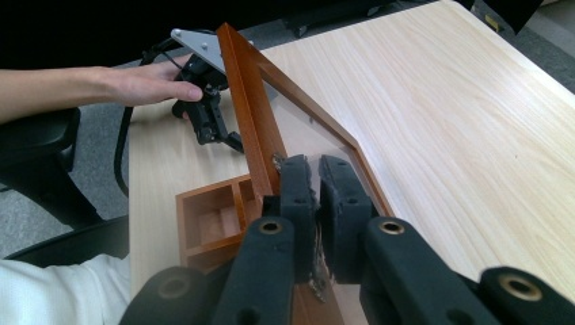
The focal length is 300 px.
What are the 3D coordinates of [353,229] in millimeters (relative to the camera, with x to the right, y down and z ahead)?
(18, 18, 80)

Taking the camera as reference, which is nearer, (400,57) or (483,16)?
(400,57)

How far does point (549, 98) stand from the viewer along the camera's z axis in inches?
15.49

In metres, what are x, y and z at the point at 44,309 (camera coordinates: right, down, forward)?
(-0.270, 0.164, 0.325)

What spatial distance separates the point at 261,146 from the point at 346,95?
33.5cm

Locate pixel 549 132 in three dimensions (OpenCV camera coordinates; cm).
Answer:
(32.9, -3.8, 36.6)

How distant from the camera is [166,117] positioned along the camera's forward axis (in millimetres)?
447

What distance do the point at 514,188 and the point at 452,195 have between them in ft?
0.229

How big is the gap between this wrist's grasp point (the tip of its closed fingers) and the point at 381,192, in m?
0.212

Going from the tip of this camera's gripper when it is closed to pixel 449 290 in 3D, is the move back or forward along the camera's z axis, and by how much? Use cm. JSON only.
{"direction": "back", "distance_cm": 5.9}

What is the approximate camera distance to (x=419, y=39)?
18.99 inches

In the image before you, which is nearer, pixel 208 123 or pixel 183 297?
pixel 183 297

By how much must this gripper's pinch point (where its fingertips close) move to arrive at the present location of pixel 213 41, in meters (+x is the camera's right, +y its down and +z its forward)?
(-0.086, -0.133, 0.195)

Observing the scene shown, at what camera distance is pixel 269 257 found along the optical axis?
0.201 feet

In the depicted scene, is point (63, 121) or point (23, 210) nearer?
point (63, 121)

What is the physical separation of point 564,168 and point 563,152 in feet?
0.078

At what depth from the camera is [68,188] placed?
47.5 cm

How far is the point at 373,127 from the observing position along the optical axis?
39.8cm

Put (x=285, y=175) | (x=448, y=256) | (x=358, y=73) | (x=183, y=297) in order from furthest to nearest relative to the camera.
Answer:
1. (x=358, y=73)
2. (x=448, y=256)
3. (x=285, y=175)
4. (x=183, y=297)

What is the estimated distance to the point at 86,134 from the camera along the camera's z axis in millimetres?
1334

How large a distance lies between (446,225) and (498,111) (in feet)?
0.618

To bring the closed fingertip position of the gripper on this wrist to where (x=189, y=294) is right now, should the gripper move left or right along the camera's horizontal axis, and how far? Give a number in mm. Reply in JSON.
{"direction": "left", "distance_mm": 27}

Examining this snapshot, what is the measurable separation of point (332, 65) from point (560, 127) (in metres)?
0.310

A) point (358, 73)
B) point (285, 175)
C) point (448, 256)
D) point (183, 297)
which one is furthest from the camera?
point (358, 73)

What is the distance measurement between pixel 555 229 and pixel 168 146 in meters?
0.468

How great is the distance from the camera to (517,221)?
0.312 meters

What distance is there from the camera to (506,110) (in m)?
0.390
